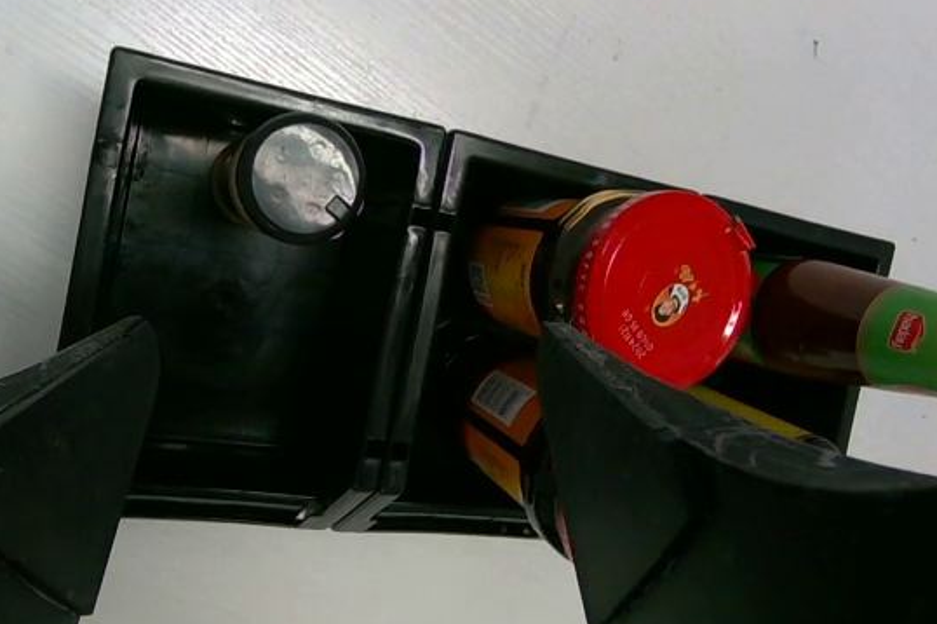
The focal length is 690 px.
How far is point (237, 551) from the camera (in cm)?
32.5
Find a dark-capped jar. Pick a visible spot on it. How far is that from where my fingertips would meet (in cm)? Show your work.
Where the fingertips would meet: at (343, 334), depth ≈ 14.9 cm
Dark-capped jar: at (298, 176), depth ≈ 21.0 cm
Forward = object depth − fingertip depth = 21.0 − 14.9 = 6.1 cm
Right of the fingertips ≈ -1.6 cm
Down from the fingertips ≈ -4.1 cm
Straight-line distance = √(forward² + right² + down²) = √(6.1² + (-1.6)² + (-4.1)²) = 7.5 cm
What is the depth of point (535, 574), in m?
0.38
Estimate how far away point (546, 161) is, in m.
0.27
